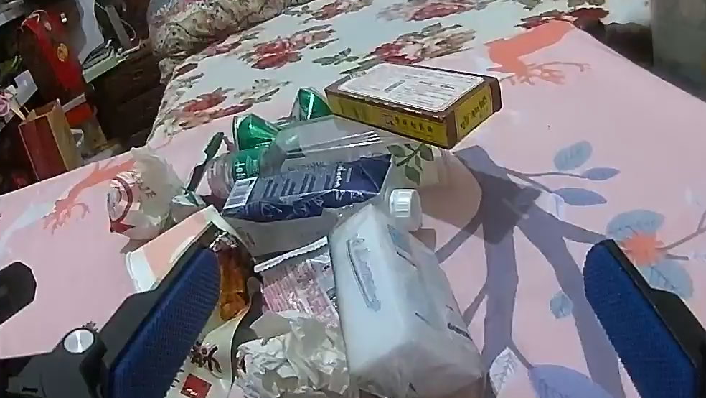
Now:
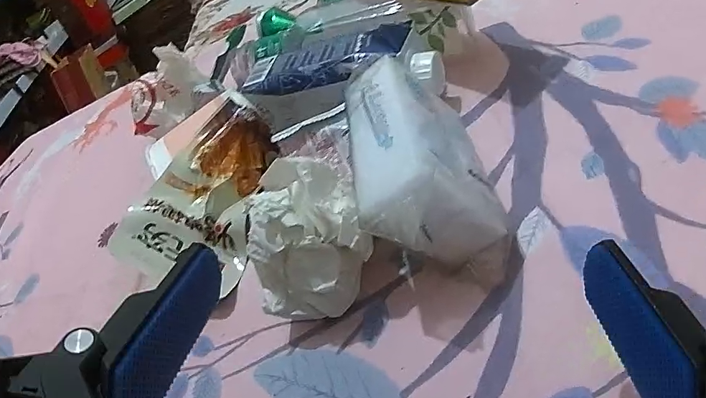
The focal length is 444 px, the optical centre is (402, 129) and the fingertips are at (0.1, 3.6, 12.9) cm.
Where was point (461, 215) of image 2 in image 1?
[443, 370]
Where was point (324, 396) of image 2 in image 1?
out of view
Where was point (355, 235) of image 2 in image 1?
[345, 384]
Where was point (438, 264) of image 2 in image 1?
out of view
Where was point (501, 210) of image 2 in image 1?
[475, 354]
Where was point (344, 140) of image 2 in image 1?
[325, 275]
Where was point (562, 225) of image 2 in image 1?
[531, 365]
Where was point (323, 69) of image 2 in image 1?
[305, 201]
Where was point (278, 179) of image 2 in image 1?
[270, 329]
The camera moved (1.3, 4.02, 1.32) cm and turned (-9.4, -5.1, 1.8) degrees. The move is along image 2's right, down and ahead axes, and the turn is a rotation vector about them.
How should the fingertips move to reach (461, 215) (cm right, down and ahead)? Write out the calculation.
Match in image 1: (443, 370)
Lens distortion: too large to triangulate
Depth by eye ≈ 17.2 cm
Right of the camera = (x − centre x) × depth ÷ focal length = (461 − 402) × 17.2 ÷ 444 = 2.3 cm
Down from the camera = (y − centre y) × depth ÷ focal length = (215 − 129) × 17.2 ÷ 444 = 3.3 cm
From the fingertips = (right, down, depth) − fingertips = (2.3, 3.3, 17.2) − (0.1, 3.6, 12.9) = (2.2, -0.3, 4.3) cm
If I closed now, would that point be between the fingertips? no
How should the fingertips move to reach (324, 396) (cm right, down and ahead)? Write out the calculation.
Match in image 1: out of view, so can't triangulate
Depth by eye ≈ 16.5 cm
Right of the camera ≈ -3.4 cm
Down from the camera ≈ 11.5 cm
From the fingertips = (right, down, depth) − fingertips = (-3.4, 11.5, 16.5) − (0.1, 3.6, 12.9) = (-3.5, 7.9, 3.6) cm
If I closed now, would that point be between the fingertips? no
